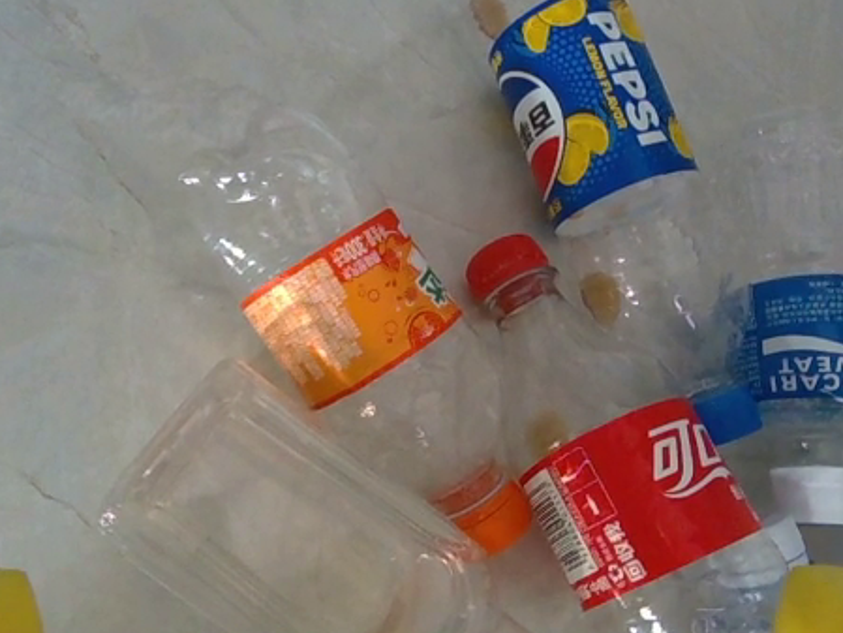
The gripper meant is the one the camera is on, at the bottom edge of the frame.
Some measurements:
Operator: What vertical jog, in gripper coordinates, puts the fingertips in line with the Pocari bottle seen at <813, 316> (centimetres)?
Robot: Down: 3.8 centimetres.
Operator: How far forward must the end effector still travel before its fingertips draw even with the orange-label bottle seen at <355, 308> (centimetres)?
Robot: 12.8 centimetres.
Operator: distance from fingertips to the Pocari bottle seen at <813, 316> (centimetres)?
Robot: 22.8 centimetres.
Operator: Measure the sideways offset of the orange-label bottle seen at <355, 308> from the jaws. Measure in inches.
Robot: Left: 0.5 inches.
